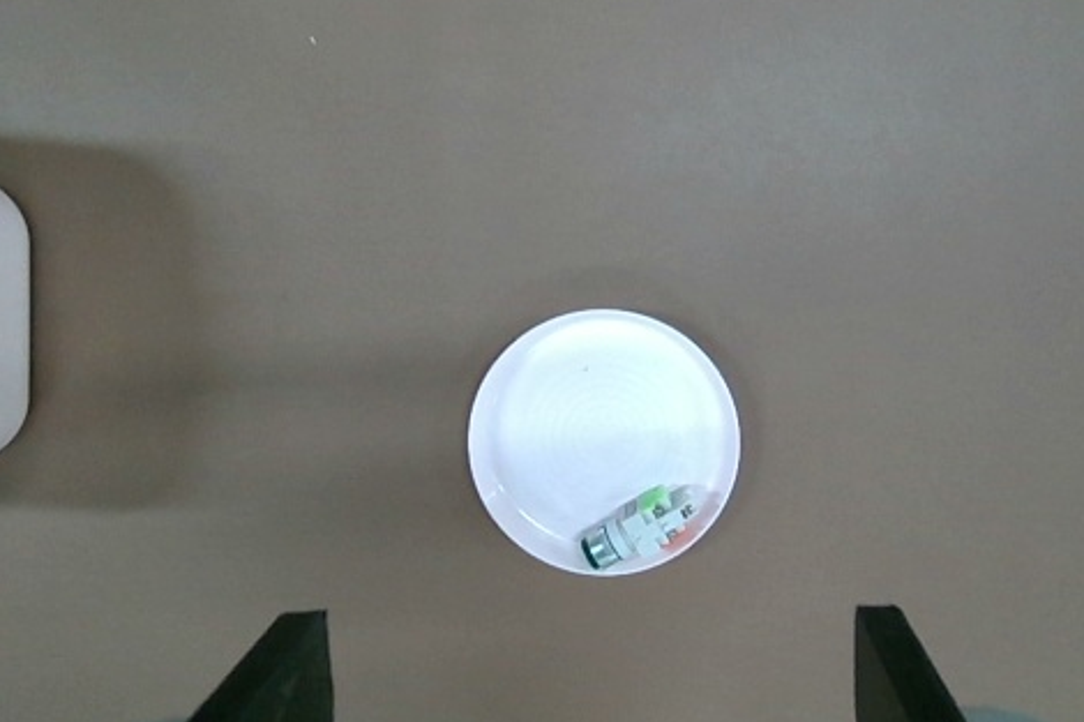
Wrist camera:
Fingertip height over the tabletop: 45.0 cm
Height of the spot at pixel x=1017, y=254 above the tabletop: 0.0 cm
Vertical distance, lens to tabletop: 60.7 cm
